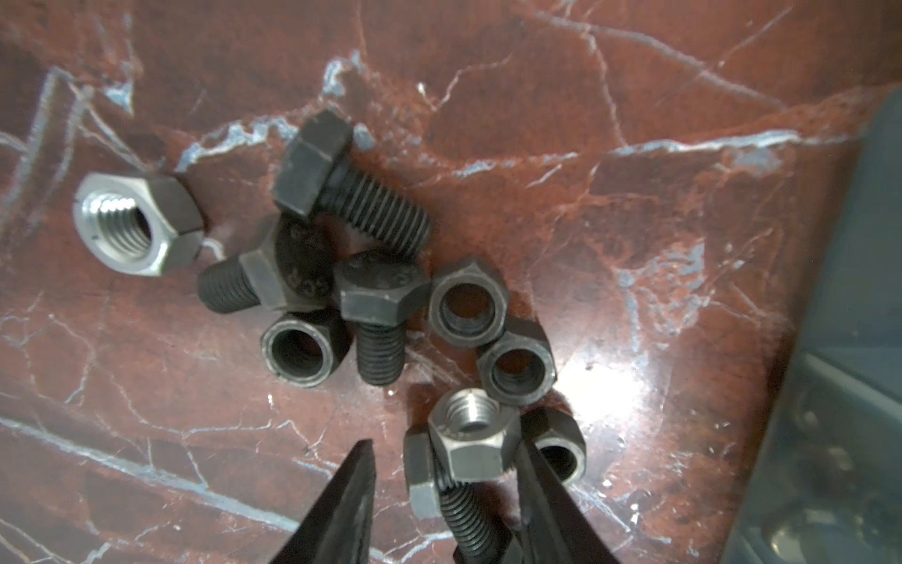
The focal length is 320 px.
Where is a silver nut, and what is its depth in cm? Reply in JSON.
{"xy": [515, 363], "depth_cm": 9.7}
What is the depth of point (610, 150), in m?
0.08
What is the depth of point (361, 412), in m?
0.11
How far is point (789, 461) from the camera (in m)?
0.09
